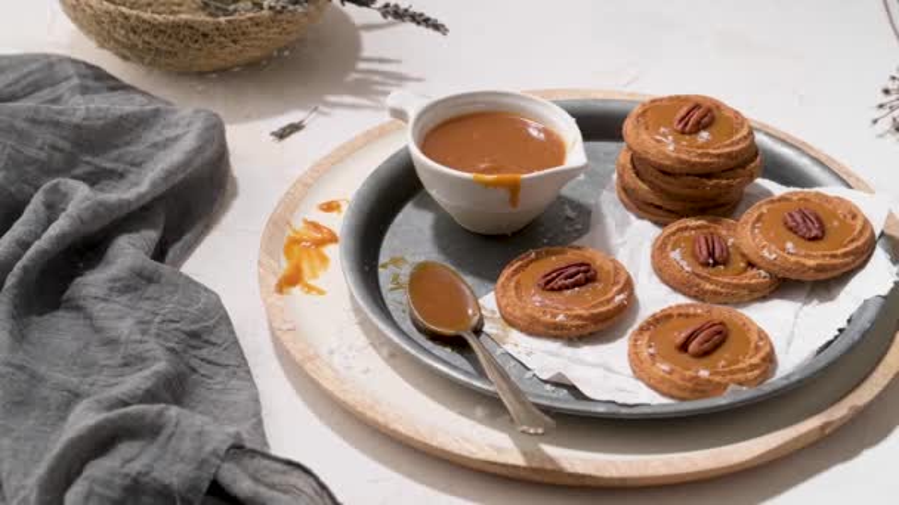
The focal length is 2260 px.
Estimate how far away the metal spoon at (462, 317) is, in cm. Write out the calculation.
Edge pixels: (421, 261), (527, 433)
True size across the view ≈ 9.5 cm
Apparent size = √((527 - 421)² + (433 - 261)²) = 202 px
Distance = focal length · true size / apparent size = 2260 · 9.5 / 202 = 106.3 cm
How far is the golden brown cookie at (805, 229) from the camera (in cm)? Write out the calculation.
Edge pixels: (734, 234), (876, 234)
True size across the view ≈ 6.7 cm
Apparent size = 876 - 734 = 142 px
Distance = focal length · true size / apparent size = 2260 · 6.7 / 142 = 106.6 cm
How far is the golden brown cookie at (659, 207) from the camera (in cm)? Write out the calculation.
Edge pixels: (615, 185), (732, 213)
True size across the view ≈ 6.0 cm
Apparent size = √((732 - 615)² + (213 - 185)²) = 120 px
Distance = focal length · true size / apparent size = 2260 · 6.0 / 120 = 113.0 cm
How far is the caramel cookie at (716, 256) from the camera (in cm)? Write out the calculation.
Edge pixels: (656, 275), (774, 275)
True size across the view ≈ 5.6 cm
Apparent size = 774 - 656 = 118 px
Distance = focal length · true size / apparent size = 2260 · 5.6 / 118 = 107.3 cm
